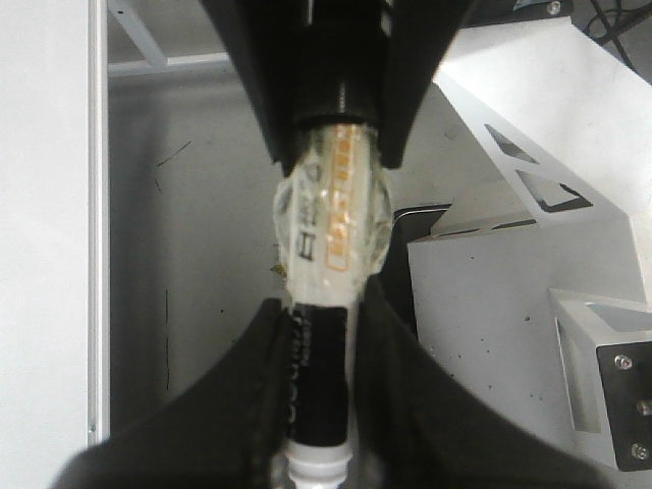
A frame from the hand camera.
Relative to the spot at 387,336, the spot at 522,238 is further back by 469 mm.
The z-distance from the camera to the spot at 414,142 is 1161 mm.
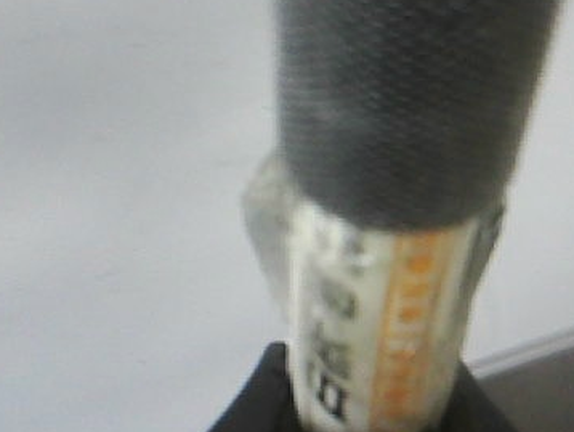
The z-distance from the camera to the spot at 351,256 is 77 mm.
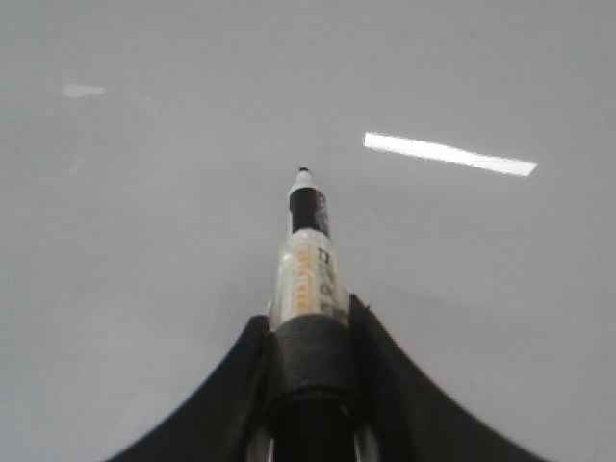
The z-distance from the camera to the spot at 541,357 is 250 mm.
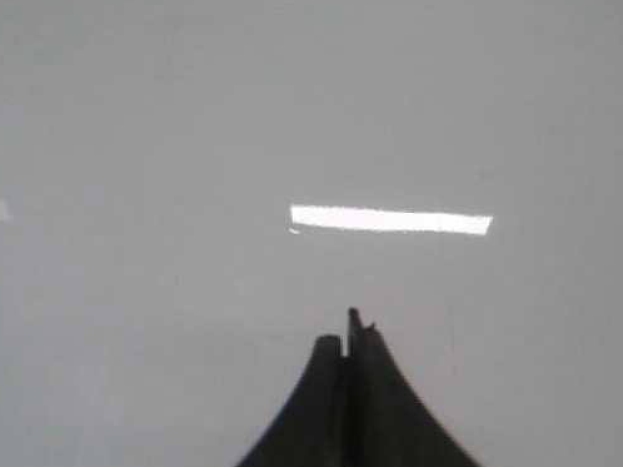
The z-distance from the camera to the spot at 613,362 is 352 mm.
